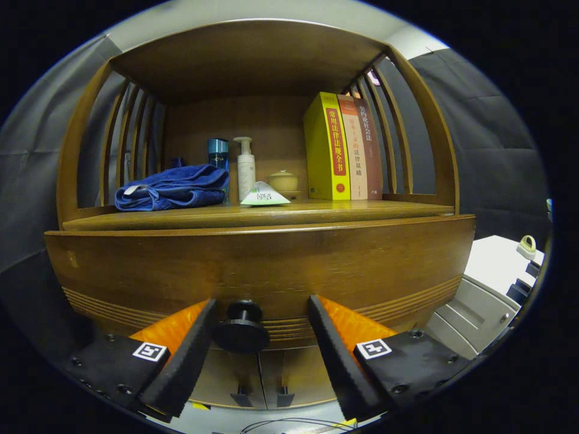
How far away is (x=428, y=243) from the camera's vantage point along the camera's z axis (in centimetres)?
16.1

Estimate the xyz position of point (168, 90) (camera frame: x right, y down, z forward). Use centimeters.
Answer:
(-30.6, -40.3, 34.9)

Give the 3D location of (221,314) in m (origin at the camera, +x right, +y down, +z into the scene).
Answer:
(-0.053, 0.091, 0.135)

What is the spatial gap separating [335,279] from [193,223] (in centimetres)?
12.4

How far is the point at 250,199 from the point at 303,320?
0.16 meters

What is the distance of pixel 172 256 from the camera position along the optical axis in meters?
0.12

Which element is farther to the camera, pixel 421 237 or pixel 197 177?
pixel 197 177

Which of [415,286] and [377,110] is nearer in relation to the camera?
[415,286]

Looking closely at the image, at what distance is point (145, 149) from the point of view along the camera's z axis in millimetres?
361

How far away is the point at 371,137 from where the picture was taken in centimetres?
36.0

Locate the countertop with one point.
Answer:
(356, 208)

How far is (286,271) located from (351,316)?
6.0 centimetres

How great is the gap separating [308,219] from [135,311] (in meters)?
0.19

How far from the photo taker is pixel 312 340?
0.481 ft

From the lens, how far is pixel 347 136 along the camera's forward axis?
35.4 cm

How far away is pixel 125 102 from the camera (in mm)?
234

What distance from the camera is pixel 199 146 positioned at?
1.568 feet
